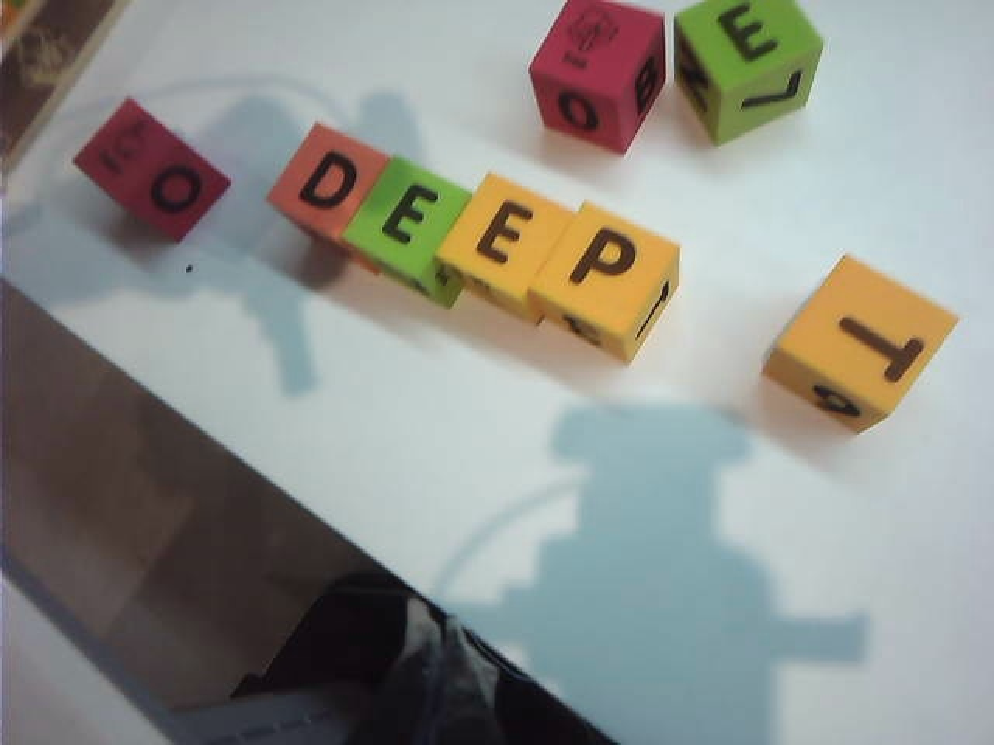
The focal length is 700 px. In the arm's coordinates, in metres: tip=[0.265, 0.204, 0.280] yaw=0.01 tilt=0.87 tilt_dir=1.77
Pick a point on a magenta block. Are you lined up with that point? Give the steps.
Magenta block: at (598, 65)
Going straight down, the gripper lands at: (606, 609)
Error right in the image ~ 0.006 m
Error up in the image ~ 0.251 m
Image right, in the arm's axes = (cos(yaw), sin(yaw)) = (cos(0.01), sin(0.01)) = (1.000, 0.010)
Image up, in the arm's axes = (-sin(yaw), cos(yaw)) = (-0.010, 1.000)
Move = error right * image right + error up * image up = 0.006 * (1.000, 0.010) + 0.251 * (-0.010, 1.000) = (0.003, 0.251) m
New position = tip + move = (0.265, 0.204) + (0.003, 0.251) = (0.268, 0.455) m
Length of the move = sqrt(0.003**2 + 0.251**2) = 0.251 m
Lined up (within 0.02 m)? 0.251 >= 0.02, so no
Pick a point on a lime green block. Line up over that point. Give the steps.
Lime green block: at (747, 53)
Going straight down, the gripper lands at: (606, 609)
Error right in the image ~ 0.074 m
Error up in the image ~ 0.248 m
Image right, in the arm's axes = (cos(yaw), sin(yaw)) = (cos(0.01), sin(0.01)) = (1.000, 0.010)
Image up, in the arm's axes = (-sin(yaw), cos(yaw)) = (-0.010, 1.000)
Move = error right * image right + error up * image up = 0.074 * (1.000, 0.010) + 0.248 * (-0.010, 1.000) = (0.072, 0.249) m
New position = tip + move = (0.265, 0.204) + (0.072, 0.249) = (0.337, 0.453) m
Length of the move = sqrt(0.072**2 + 0.249**2) = 0.259 m
Lined up before the move (within 0.02 m)? 0.259 >= 0.02, so no
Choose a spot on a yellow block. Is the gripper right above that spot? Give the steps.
Yellow block: at (499, 244)
Going straight down, the gripper lands at: (606, 609)
Error right in the image ~ -0.042 m
Error up in the image ~ 0.162 m
Image right, in the arm's axes = (cos(yaw), sin(yaw)) = (cos(0.01), sin(0.01)) = (1.000, 0.010)
Image up, in the arm's axes = (-sin(yaw), cos(yaw)) = (-0.010, 1.000)
Move = error right * image right + error up * image up = -0.042 * (1.000, 0.010) + 0.162 * (-0.010, 1.000) = (-0.044, 0.162) m
New position = tip + move = (0.265, 0.204) + (-0.044, 0.162) = (0.221, 0.366) m
Length of the move = sqrt((-0.044)**2 + 0.162**2) = 0.168 m
Lined up (within 0.02 m)? 0.168 >= 0.02, so no
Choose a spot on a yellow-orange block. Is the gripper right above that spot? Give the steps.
Yellow-orange block: at (864, 337)
Going straight down, the gripper lands at: (606, 609)
Error right in the image ~ 0.110 m
Error up in the image ~ 0.108 m
Image right, in the arm's axes = (cos(yaw), sin(yaw)) = (cos(0.01), sin(0.01)) = (1.000, 0.010)
Image up, in the arm's axes = (-sin(yaw), cos(yaw)) = (-0.010, 1.000)
Move = error right * image right + error up * image up = 0.110 * (1.000, 0.010) + 0.108 * (-0.010, 1.000) = (0.109, 0.109) m
New position = tip + move = (0.265, 0.204) + (0.109, 0.109) = (0.374, 0.313) m
Length of the move = sqrt(0.109**2 + 0.109**2) = 0.154 m
Lined up (within 0.02 m)? 0.154 >= 0.02, so no
